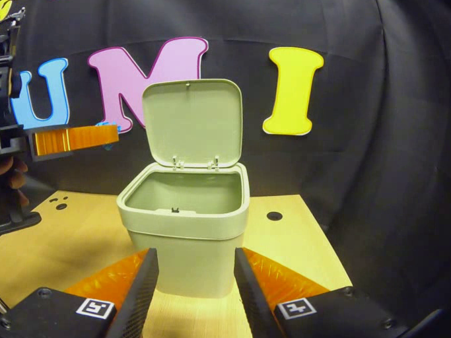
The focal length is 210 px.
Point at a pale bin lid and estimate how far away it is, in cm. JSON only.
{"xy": [191, 107], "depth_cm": 38.3}
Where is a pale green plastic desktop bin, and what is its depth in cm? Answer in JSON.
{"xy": [171, 214], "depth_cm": 26.7}
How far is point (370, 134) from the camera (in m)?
0.523
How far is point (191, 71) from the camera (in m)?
0.517
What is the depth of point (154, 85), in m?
0.369
